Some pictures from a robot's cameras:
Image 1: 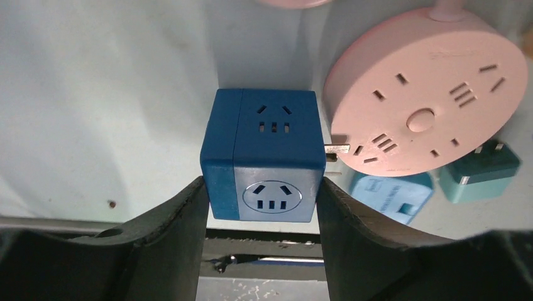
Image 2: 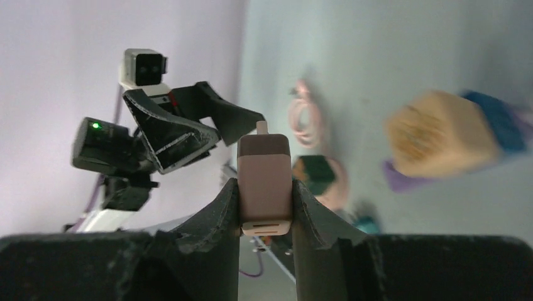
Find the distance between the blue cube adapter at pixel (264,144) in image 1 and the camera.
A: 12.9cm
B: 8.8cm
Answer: A
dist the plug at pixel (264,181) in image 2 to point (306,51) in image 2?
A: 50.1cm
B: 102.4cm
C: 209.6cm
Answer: A
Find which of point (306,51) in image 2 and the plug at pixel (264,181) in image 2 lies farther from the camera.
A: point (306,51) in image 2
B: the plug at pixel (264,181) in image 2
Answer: A
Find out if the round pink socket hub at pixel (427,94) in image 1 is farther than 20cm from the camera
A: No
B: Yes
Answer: A
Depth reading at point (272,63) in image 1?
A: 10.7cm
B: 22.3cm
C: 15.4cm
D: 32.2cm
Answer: C
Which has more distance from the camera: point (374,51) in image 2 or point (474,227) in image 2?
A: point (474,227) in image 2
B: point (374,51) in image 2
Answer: B
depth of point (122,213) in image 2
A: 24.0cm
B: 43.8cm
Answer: B
